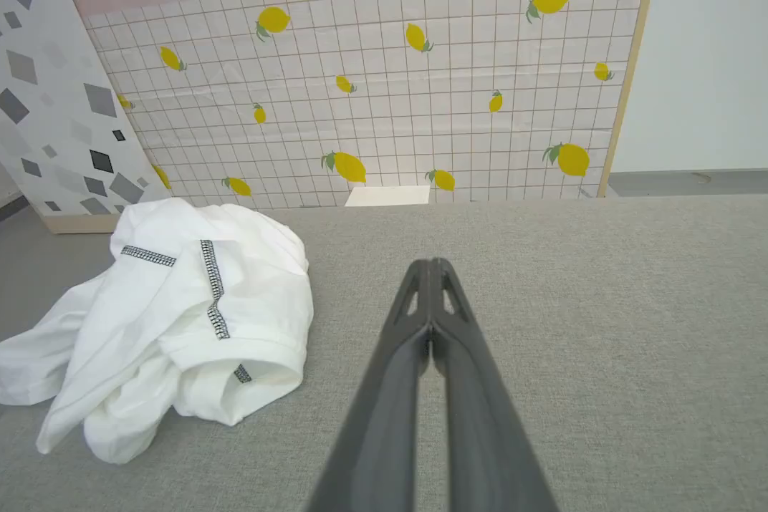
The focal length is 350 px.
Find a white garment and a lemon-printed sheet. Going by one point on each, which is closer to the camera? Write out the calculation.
White garment: pixel (177, 331), depth ≈ 21.4 cm
Lemon-printed sheet: pixel (294, 101), depth ≈ 86.0 cm
Depths: 21.4 < 86.0
Answer: white garment
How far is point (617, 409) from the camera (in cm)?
21.2
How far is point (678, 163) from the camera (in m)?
1.065
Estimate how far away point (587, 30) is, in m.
0.730
